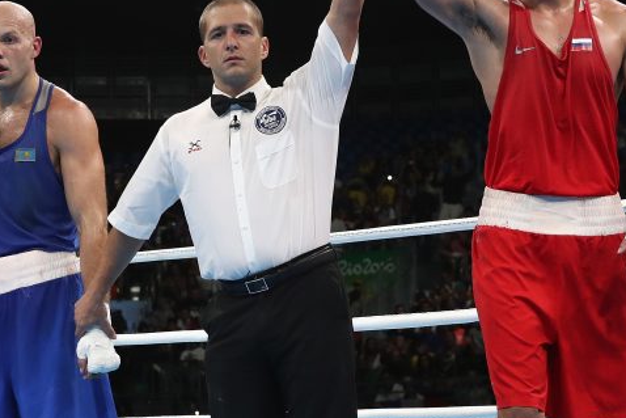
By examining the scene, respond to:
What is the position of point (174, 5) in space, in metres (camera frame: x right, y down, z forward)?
(-1.59, -2.33, 15.45)

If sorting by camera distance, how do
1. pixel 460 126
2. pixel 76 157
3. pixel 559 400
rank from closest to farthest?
pixel 559 400, pixel 76 157, pixel 460 126

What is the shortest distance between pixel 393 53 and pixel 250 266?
13101 millimetres

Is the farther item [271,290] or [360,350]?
[360,350]

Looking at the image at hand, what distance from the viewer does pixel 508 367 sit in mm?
2546

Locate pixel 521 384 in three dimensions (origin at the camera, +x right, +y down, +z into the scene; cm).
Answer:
(40, 33, 253)

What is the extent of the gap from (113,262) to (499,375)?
0.93 metres

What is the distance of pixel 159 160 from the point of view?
9.72ft

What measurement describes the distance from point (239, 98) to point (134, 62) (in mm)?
13667

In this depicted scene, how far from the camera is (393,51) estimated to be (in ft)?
51.5

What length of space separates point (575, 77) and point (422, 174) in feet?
38.0

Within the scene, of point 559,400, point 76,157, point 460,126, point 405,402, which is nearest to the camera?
point 559,400

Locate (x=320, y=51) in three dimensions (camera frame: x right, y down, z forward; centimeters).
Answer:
(1, -33, 279)

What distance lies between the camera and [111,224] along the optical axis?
2.97m

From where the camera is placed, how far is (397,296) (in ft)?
43.3

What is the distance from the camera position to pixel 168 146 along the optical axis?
295 centimetres

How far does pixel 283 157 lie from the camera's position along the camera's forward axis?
2804 mm

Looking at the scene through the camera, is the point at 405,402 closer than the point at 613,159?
No

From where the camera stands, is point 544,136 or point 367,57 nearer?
point 544,136

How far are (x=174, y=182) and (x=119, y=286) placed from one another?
35.3 feet

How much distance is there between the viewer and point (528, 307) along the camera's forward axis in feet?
8.50

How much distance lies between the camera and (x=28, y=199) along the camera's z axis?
317cm

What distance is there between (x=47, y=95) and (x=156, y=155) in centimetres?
43
